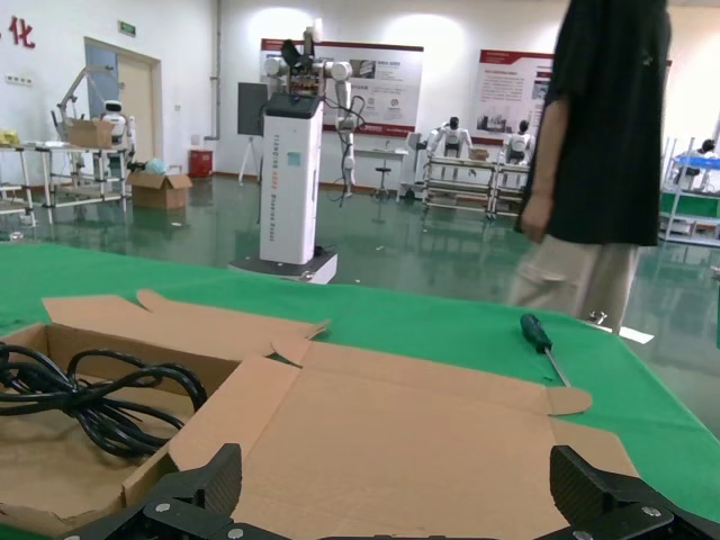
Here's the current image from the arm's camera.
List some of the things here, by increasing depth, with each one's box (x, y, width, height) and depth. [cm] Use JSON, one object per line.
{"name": "open cardboard box", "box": [0, 291, 634, 248], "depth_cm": 33.0}
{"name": "brown cardboard box", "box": [0, 296, 315, 240], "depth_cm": 33.0}
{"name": "coiled black cable", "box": [0, 342, 207, 117], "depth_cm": 38.5}
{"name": "screwdriver", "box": [521, 314, 51, 73], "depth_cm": 62.7}
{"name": "white humanoid robot", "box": [231, 24, 130, 260], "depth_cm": 249.2}
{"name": "brown cardboard box", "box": [68, 119, 46, 29], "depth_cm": 456.9}
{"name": "white humanoid robot", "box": [100, 100, 36, 62], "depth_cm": 499.6}
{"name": "brown cardboard box", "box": [128, 171, 64, 38], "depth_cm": 513.2}
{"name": "green exit sign", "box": [118, 21, 18, 16], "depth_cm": 545.8}
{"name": "red and white poster", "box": [471, 51, 83, 94], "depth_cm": 611.7}
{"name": "white humanoid robot", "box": [429, 117, 43, 63], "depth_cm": 617.9}
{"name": "brown cardboard box", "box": [469, 148, 20, 13], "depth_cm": 618.7}
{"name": "red and white poster", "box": [260, 39, 164, 98], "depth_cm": 627.6}
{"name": "red bin", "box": [189, 150, 24, 28], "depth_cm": 673.4}

